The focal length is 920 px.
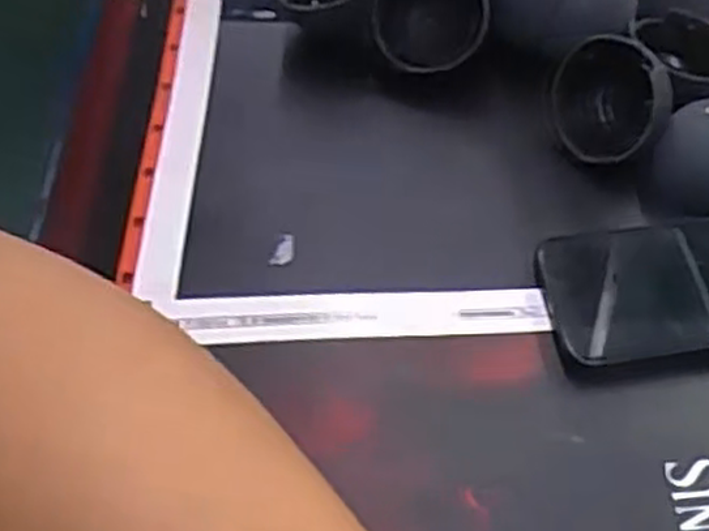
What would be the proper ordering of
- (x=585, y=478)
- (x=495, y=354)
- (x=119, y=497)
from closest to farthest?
(x=119, y=497) → (x=585, y=478) → (x=495, y=354)

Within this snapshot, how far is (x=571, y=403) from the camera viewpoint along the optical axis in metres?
0.356

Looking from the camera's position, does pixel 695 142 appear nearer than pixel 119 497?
No

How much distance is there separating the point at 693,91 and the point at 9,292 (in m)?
0.315

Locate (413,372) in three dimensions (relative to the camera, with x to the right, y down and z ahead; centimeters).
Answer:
(2.5, 4.4, 37.5)

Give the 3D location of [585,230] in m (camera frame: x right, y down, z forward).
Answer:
(0.107, -0.016, 0.413)

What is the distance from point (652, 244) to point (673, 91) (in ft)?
0.283

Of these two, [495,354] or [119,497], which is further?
[495,354]

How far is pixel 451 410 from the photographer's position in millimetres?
360

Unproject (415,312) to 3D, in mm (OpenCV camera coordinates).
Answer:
(27, 20, 395)

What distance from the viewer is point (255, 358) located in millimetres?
383

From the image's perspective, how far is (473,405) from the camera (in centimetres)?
36.1

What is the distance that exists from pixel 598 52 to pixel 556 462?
0.690 feet

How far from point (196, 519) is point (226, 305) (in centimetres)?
13.9

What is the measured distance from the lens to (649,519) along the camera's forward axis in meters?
0.321

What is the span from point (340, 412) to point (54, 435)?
4.24 inches

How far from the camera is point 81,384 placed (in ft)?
0.974

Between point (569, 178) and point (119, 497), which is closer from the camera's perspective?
point (119, 497)

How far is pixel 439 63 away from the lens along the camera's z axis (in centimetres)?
48.9

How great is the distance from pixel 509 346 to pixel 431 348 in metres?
0.033

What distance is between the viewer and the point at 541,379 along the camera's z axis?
36.6cm

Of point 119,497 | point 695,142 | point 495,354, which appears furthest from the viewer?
point 695,142

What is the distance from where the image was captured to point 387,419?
1.177 feet
